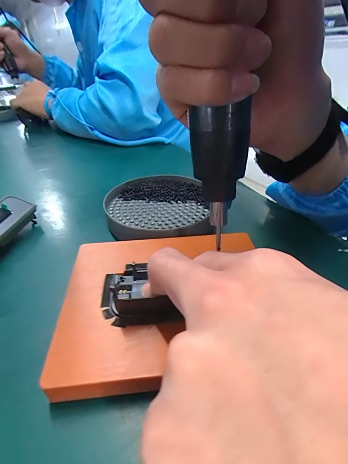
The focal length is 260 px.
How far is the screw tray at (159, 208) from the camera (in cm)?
26.7
